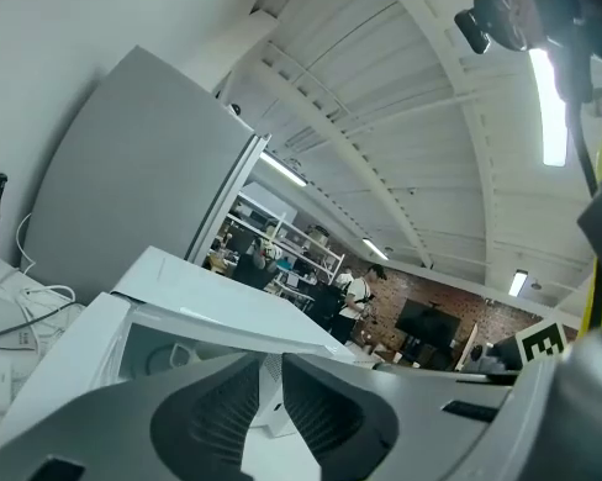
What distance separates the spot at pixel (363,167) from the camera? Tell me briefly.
Somewhere near 2.66 metres.
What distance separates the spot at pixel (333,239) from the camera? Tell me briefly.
Around 5.13 metres.
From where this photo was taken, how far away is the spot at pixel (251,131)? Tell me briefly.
The spot at pixel (251,131) sits about 0.60 metres away.
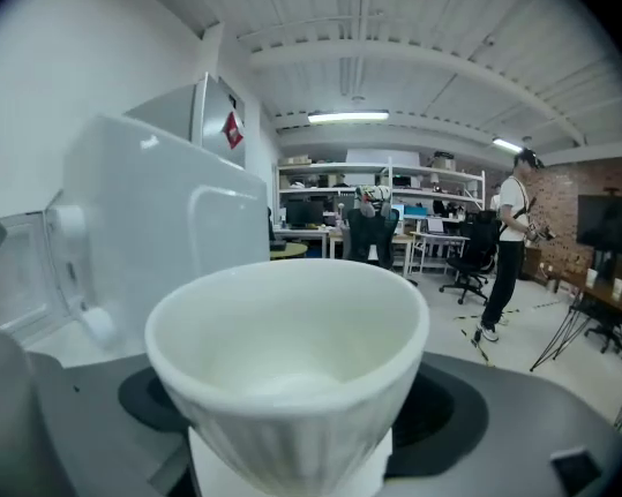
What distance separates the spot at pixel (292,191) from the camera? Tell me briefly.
Somewhere near 3.11 metres.
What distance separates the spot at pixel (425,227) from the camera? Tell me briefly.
Around 2.85 metres.
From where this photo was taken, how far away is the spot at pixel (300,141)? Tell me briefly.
The spot at pixel (300,141) sits about 3.48 metres away.
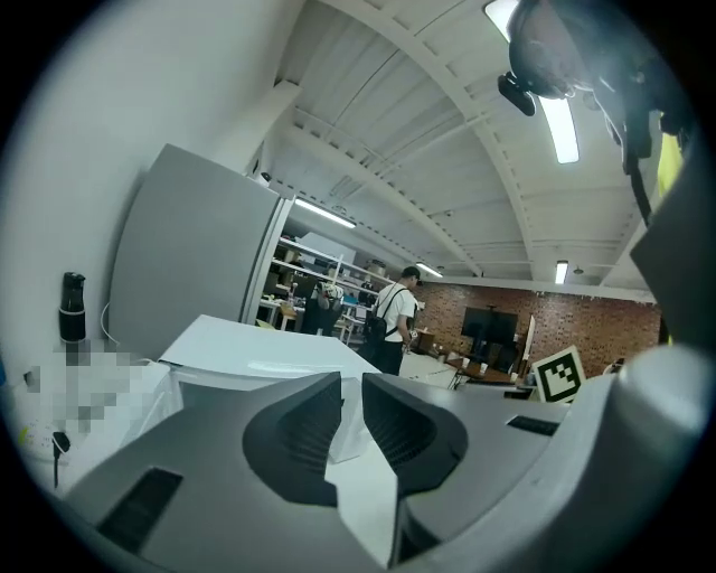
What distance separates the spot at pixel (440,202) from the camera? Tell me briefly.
Somewhere near 2.41 metres.
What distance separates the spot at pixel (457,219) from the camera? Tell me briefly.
Around 2.71 metres.
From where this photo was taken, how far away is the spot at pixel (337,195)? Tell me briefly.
The spot at pixel (337,195) sits about 3.09 metres away.
